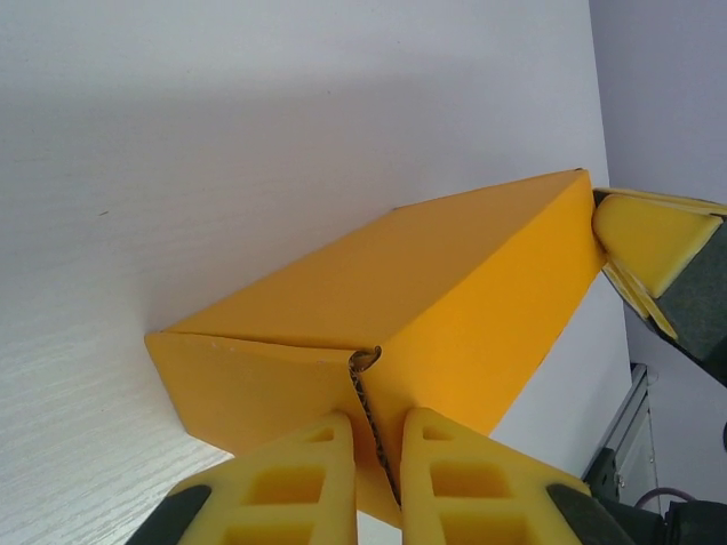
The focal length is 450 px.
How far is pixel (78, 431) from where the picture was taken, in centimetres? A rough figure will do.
Roughly 13 cm.
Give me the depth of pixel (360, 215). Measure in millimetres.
Roughly 217 mm.
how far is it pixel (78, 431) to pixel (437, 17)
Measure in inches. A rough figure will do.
Roughly 11 in.
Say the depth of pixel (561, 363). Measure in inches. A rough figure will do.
Roughly 16 in.
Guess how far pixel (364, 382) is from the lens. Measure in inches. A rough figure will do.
Roughly 3 in.
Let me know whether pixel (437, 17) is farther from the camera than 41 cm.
Nope.
